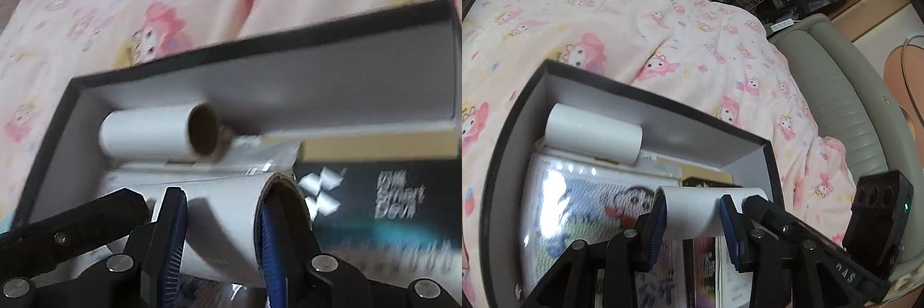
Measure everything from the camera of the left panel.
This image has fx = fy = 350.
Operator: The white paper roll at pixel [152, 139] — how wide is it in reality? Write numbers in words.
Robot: Four centimetres
